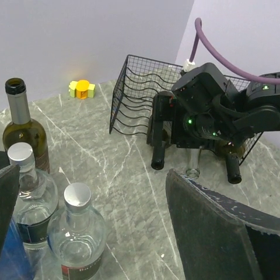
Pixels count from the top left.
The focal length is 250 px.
(1) Tell me by how much pixel (208, 174) is farther from the camera than pixel (41, 220).
Solution: 11.7 inches
(2) I want the one farther from the camera, pixel (271, 102) or pixel (131, 105).
Solution: pixel (131, 105)
(3) How far is pixel (41, 220) located from pixel (94, 110)?
Solution: 17.7 inches
(4) depth of pixel (17, 239)
Solution: 11.7 inches
(5) Which is the closer of the two, pixel (16, 161) or pixel (94, 110)?
Solution: pixel (16, 161)
(6) How far is pixel (16, 161) away from pixel (271, 102)?
Solution: 13.4 inches
(7) What distance separates pixel (208, 174) from pixel (17, 239)?
Solution: 20.1 inches
